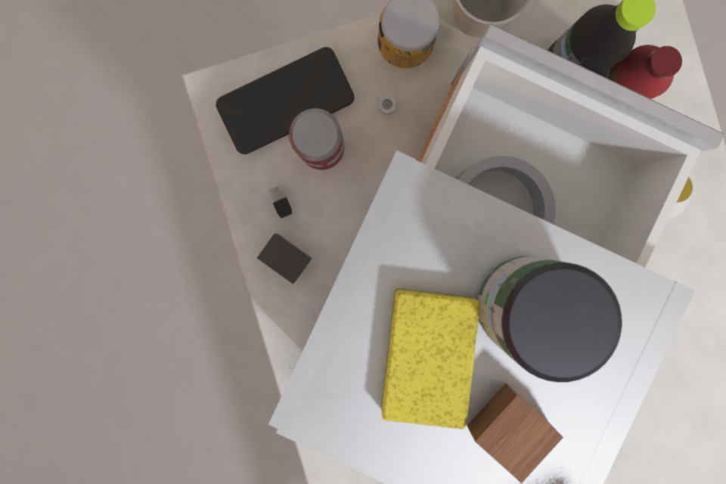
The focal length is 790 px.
[INFO] the sponge at column 430, row 358 distance to camera: 0.559 m
[INFO] camera range to the can at column 317, row 138: 0.787 m
[INFO] further back: the cube at column 513, row 433 or pixel column 197, row 423: pixel column 197, row 423
[INFO] larger camera distance pixel column 392, row 412 or pixel column 411, row 35: pixel column 411, row 35
[INFO] pixel column 355, row 361 z-depth: 0.588 m
[INFO] depth excess of pixel column 320, row 167 over pixel column 525, row 166: 0.181 m
[INFO] camera depth of pixel column 615, row 32: 0.722 m
